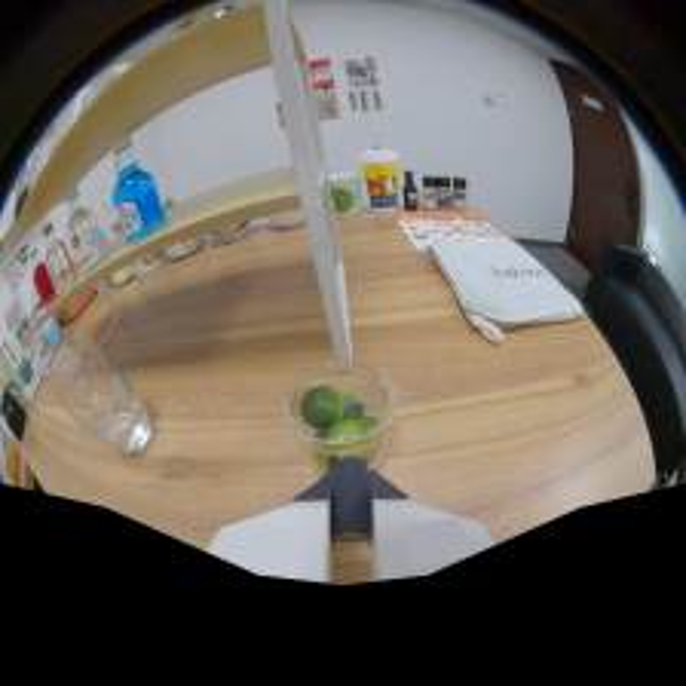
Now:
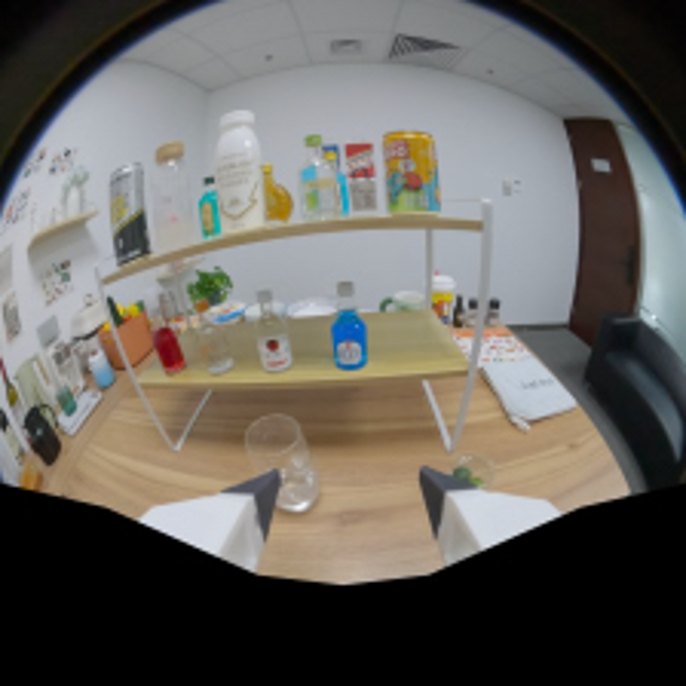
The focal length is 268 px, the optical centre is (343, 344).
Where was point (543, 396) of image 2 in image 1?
[529, 291]
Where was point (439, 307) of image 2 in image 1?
[380, 185]
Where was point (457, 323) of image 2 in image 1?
[410, 204]
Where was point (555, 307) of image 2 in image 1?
[550, 226]
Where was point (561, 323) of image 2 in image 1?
[557, 242]
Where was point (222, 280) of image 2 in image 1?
hidden
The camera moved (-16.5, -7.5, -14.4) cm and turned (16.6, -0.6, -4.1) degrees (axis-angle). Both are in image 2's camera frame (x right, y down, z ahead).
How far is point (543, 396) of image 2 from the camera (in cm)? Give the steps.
Match in image 1: (529, 291)
Lens distortion: too large to triangulate
Estimated depth ≈ 41.3 cm
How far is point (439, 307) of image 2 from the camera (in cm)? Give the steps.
Match in image 1: (380, 185)
Lens distortion: too large to triangulate
Estimated depth ≈ 71.1 cm
